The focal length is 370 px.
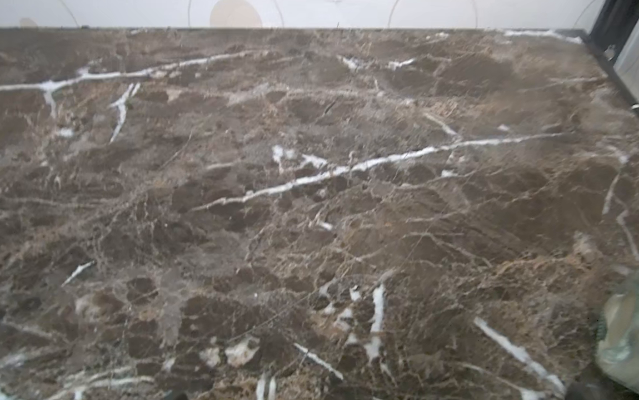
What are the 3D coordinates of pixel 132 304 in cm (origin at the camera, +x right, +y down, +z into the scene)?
(-9.9, 5.3, 22.1)

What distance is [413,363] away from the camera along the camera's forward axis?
7.25 inches

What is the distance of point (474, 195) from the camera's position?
0.245m

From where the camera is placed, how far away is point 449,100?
309 millimetres

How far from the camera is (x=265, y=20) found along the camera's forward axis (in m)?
0.435

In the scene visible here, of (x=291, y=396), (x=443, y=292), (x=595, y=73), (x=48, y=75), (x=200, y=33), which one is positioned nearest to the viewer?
(x=291, y=396)

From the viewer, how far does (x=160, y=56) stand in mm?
375

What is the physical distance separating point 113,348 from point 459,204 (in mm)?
211

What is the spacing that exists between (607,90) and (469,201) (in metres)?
0.193

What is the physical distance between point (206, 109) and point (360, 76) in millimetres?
134

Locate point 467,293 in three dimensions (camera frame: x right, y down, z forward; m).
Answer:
(0.085, 0.050, 0.203)

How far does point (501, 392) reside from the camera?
17.1cm

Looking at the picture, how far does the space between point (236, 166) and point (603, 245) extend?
0.823 feet

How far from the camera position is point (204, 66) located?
1.184 ft

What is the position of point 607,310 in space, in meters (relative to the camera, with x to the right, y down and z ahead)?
(0.154, 0.055, 0.179)

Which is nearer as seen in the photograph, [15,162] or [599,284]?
[599,284]

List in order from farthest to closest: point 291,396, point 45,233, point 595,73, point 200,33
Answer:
point 200,33 → point 595,73 → point 45,233 → point 291,396

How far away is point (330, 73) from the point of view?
0.344m

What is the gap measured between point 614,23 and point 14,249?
564 millimetres

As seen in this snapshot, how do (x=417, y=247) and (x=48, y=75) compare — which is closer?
(x=417, y=247)

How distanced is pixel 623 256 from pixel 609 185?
5.8 cm

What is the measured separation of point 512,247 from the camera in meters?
0.217
